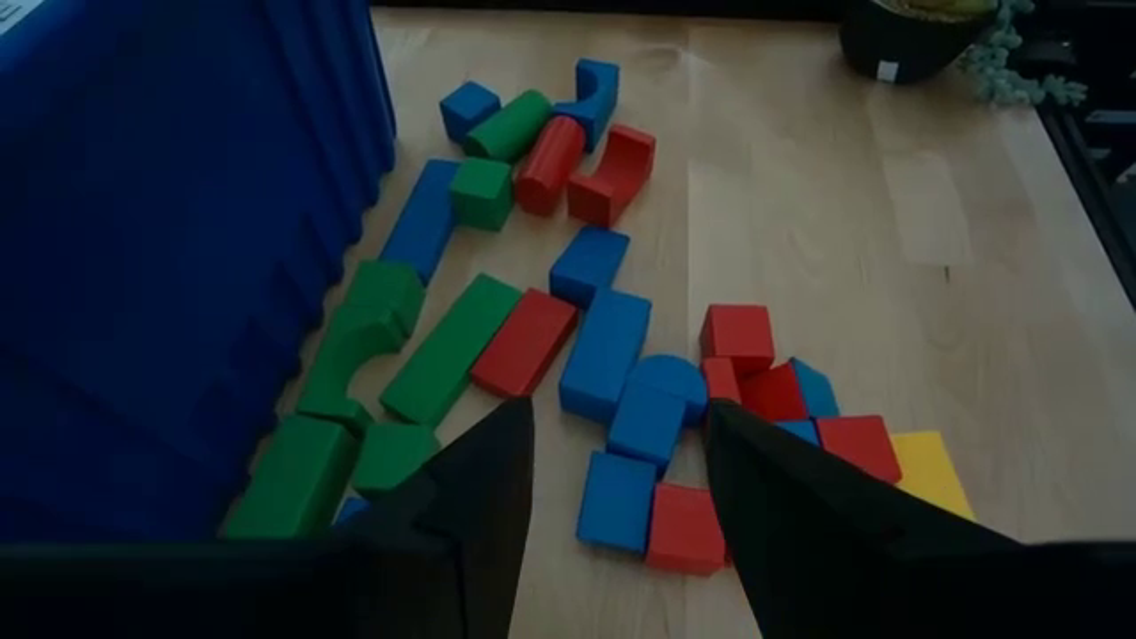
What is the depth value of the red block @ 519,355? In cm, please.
Approximately 29.4 cm.
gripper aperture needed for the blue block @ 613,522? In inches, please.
That'd be about 1.1 in.
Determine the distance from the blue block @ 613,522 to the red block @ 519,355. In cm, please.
Around 9.6 cm, point to point.
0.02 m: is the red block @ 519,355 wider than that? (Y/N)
Y
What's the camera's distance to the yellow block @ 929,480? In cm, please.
The camera is 25.5 cm from the yellow block @ 929,480.
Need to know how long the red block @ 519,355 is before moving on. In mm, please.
Maybe 61 mm.
